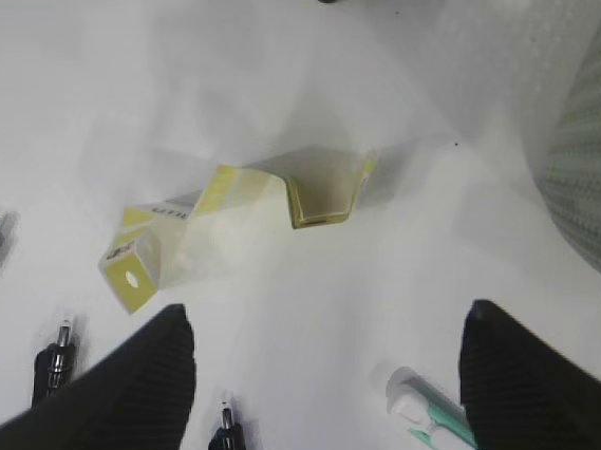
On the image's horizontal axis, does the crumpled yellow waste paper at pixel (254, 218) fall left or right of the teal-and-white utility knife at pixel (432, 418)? left
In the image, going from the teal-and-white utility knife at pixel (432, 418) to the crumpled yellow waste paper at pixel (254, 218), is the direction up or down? up
